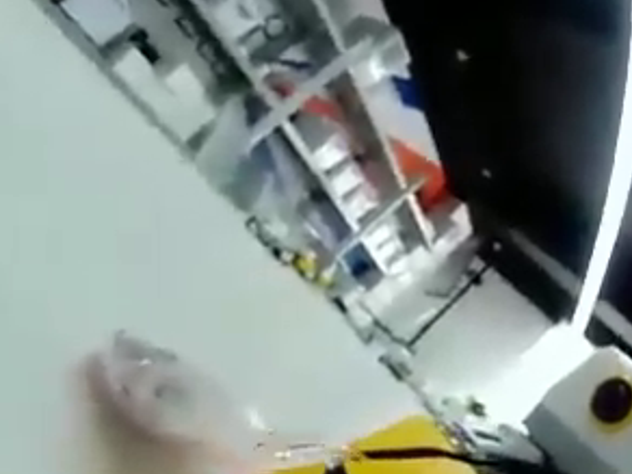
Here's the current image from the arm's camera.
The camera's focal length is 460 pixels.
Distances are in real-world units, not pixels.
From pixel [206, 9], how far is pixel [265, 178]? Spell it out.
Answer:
One hundred sixty-nine centimetres
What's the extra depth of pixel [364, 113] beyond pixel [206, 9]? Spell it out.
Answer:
One hundred thirty centimetres
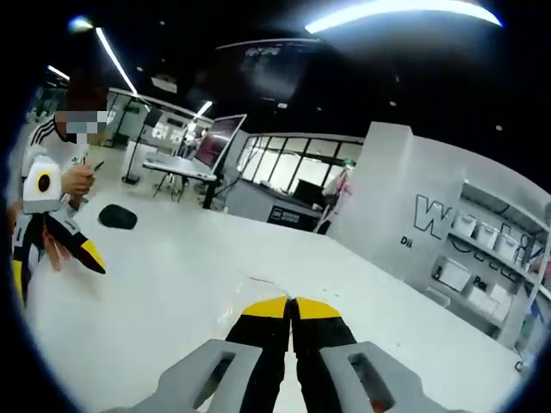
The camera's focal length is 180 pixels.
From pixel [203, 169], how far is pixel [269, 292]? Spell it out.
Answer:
Fifty centimetres
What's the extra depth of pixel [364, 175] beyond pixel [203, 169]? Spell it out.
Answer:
One hundred ninety-three centimetres
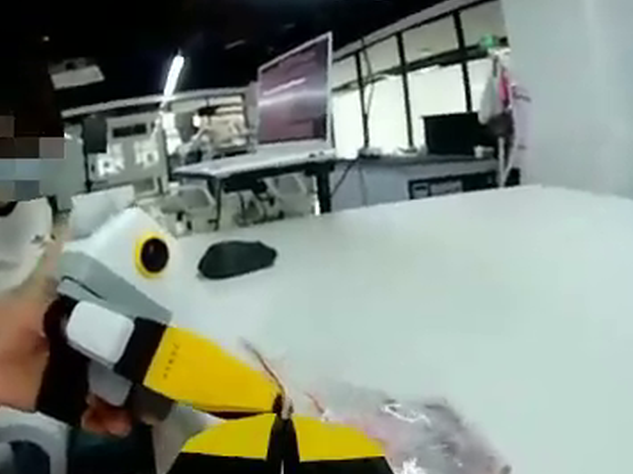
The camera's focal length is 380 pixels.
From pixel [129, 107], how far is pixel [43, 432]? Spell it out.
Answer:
Five hundred forty centimetres
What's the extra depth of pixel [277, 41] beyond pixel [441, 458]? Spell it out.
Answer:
Sixty-two centimetres
